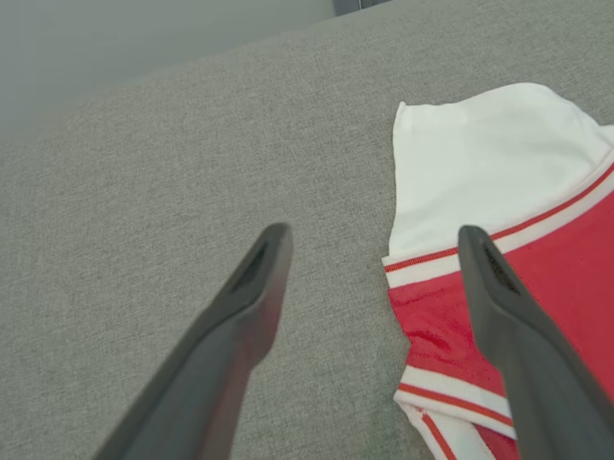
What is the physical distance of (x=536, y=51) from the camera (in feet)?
0.92

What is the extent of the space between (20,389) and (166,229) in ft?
0.39

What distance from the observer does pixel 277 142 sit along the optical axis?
29.1 centimetres

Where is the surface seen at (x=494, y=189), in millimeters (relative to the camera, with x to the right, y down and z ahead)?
(106, -23, 227)

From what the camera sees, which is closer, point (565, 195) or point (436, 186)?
point (565, 195)

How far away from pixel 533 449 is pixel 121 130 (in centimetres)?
34.8

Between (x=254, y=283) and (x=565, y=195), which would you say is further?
(x=565, y=195)

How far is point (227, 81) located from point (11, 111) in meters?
0.53

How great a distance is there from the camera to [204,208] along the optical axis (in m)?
0.28

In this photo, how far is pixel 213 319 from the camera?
8.0 cm

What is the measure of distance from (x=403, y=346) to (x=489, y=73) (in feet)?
0.66

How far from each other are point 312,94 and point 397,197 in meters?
0.11

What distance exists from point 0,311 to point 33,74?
0.50 metres

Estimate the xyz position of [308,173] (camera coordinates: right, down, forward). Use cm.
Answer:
(0.1, -3.7, 27.2)

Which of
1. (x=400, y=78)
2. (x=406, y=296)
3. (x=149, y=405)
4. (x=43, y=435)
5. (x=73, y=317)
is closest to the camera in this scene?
(x=149, y=405)

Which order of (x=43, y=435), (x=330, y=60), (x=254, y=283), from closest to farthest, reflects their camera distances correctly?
(x=254, y=283)
(x=43, y=435)
(x=330, y=60)

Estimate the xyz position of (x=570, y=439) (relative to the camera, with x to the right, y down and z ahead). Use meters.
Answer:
(0.038, 0.030, 0.055)

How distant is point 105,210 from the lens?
0.988 ft

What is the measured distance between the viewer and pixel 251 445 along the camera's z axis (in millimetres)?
212

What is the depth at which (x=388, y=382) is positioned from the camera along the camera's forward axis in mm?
208

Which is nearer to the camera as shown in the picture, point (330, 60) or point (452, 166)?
point (452, 166)

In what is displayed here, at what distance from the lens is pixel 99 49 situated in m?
0.64

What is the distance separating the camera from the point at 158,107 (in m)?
0.34
